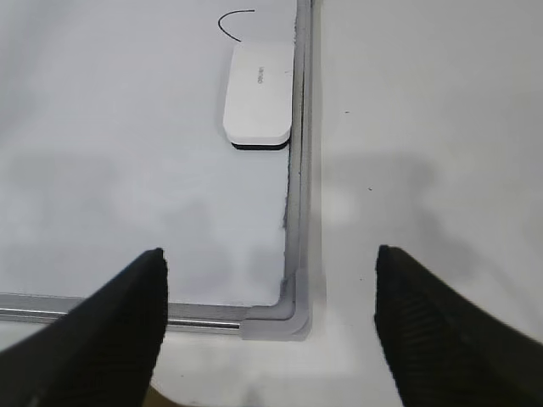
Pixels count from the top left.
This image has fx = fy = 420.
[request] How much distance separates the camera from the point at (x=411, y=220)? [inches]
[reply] about 14.1 inches
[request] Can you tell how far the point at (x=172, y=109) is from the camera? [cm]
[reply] about 42.1 centimeters
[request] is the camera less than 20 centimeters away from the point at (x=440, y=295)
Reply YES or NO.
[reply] YES
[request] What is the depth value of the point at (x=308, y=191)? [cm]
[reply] about 37.5 centimeters
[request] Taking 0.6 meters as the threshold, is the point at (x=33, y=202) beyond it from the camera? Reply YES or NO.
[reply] NO
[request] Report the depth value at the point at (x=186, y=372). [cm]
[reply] about 29.5 centimeters
